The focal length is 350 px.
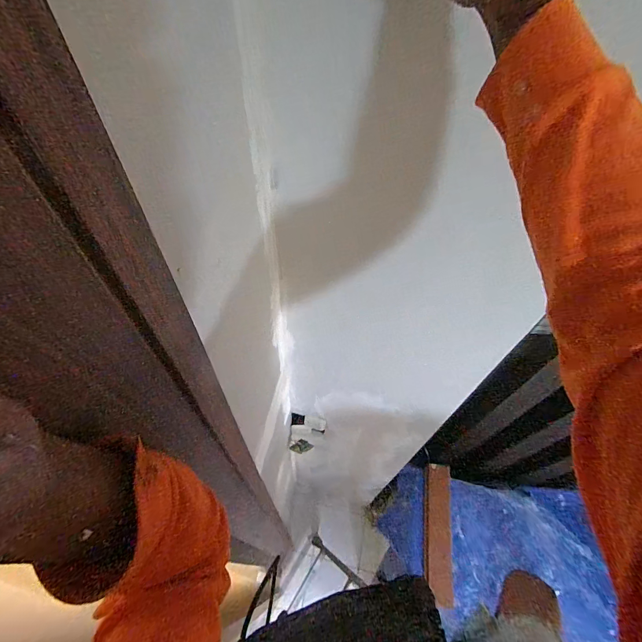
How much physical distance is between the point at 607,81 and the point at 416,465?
1.642 m

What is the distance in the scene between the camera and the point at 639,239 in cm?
21.1

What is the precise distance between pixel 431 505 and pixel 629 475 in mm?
1563

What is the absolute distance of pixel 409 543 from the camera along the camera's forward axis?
155.9 cm

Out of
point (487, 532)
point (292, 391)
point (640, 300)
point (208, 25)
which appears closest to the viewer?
point (640, 300)

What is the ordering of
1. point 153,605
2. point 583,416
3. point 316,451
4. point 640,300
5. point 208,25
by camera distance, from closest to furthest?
1. point 640,300
2. point 583,416
3. point 153,605
4. point 208,25
5. point 316,451

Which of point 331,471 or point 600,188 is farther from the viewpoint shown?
point 331,471

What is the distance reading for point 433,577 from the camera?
4.780ft

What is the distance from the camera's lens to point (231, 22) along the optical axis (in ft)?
1.105

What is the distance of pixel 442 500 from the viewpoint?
1565 mm

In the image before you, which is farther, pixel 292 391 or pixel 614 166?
pixel 292 391

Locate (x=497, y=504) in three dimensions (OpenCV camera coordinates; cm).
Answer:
(75.1, 77.8, 147.4)

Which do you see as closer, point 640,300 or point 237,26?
point 640,300

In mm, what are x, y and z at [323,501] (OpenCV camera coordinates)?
(13, 1128, 2170)

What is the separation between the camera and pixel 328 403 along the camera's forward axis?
46.30 inches

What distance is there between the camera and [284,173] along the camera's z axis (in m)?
0.519

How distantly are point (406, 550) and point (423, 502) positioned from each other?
0.237 m

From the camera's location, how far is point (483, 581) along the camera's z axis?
1.410 metres

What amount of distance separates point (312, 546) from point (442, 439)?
1.510 meters

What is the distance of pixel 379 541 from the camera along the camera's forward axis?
205.2 centimetres

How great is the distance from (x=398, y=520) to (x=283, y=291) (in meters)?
1.428

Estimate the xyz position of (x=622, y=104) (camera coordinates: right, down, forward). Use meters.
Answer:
(0.184, -0.132, 0.211)

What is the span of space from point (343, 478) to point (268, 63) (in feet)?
7.191
